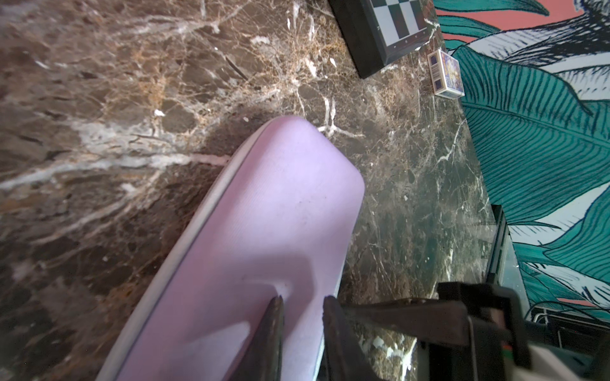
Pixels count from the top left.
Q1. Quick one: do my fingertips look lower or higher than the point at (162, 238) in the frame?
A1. lower

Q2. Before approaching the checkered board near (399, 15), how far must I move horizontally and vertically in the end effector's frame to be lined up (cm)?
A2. right 10.7, then up 13.7

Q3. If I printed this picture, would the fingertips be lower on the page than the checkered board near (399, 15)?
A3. yes

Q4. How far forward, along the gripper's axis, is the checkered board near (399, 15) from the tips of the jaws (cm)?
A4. 21.9

